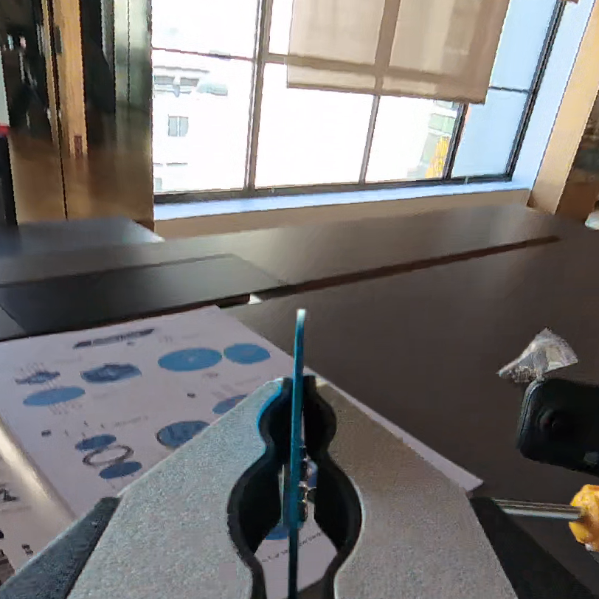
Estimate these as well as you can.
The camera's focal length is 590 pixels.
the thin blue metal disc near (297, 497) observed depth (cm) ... 11.8
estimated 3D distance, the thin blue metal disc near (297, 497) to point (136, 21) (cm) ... 329.9
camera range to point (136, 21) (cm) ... 309.3
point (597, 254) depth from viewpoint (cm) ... 90.3
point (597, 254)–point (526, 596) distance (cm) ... 93.2
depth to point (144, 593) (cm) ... 7.2
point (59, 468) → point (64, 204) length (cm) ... 294.0
